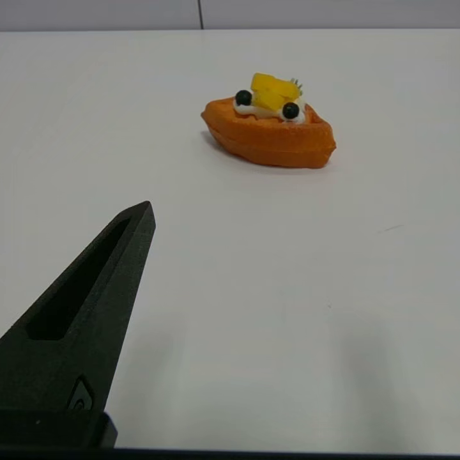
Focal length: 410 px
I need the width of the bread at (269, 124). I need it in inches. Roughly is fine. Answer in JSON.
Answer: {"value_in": 3}
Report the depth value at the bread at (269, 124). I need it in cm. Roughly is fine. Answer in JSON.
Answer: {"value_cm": 29}
